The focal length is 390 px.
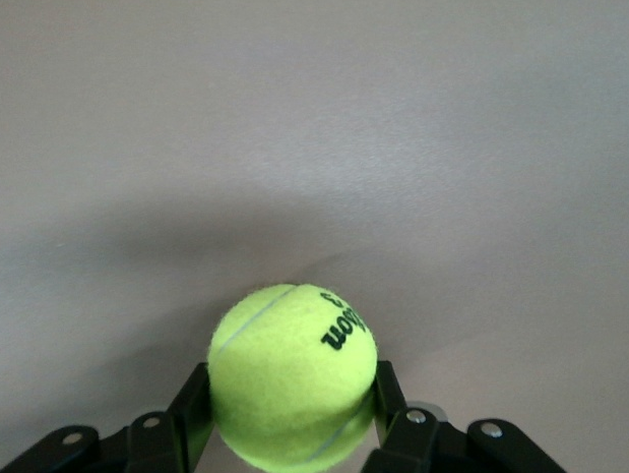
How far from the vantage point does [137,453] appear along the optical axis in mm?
99

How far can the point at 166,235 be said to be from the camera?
0.17 metres

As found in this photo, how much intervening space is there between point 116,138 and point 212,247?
0.06 m

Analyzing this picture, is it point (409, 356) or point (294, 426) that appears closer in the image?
point (294, 426)

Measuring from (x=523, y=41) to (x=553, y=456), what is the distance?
0.684ft

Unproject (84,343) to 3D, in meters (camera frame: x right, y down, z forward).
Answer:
(-0.101, 0.047, 0.174)

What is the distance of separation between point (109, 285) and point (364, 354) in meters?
0.11

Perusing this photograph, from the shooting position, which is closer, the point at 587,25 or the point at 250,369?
the point at 250,369

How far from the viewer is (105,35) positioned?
0.547 feet

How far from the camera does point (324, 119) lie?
17.8cm

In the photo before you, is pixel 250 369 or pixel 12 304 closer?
pixel 250 369

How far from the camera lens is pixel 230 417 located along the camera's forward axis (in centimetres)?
13.4

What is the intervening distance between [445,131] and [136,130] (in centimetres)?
13.9

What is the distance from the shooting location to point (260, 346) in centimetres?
13.7

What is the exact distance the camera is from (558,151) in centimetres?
18.8

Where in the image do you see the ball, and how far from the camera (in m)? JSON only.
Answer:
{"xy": [295, 391], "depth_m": 0.130}

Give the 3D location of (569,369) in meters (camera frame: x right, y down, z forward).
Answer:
(0.130, 0.068, 0.196)

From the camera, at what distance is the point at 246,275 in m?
0.18
